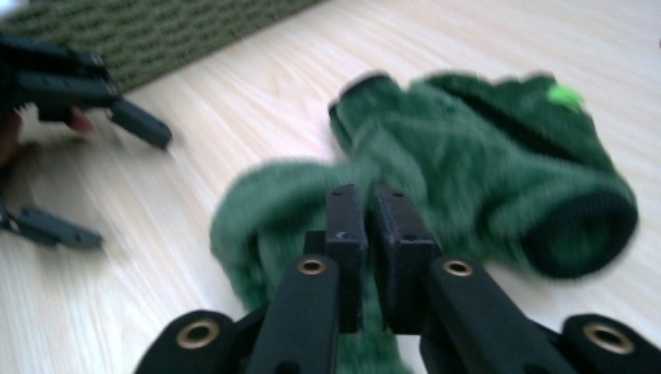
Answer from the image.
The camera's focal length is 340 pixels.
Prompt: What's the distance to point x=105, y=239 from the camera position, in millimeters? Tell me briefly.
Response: From the lens, point x=105, y=239 is about 210 millimeters away.

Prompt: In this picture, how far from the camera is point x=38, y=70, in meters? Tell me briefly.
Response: From the lens, point x=38, y=70 is about 0.207 meters away.

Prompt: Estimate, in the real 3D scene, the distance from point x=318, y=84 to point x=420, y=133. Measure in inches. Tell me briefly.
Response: The segment joining point x=318, y=84 and point x=420, y=133 has a length of 5.0 inches.

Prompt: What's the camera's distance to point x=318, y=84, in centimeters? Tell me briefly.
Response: Point x=318, y=84 has a depth from the camera of 28.1 centimeters.

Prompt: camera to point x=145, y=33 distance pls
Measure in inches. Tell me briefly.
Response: Relative to the camera, point x=145, y=33 sits at a depth of 10.8 inches.

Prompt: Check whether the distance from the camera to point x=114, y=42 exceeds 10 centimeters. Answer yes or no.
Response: Yes.

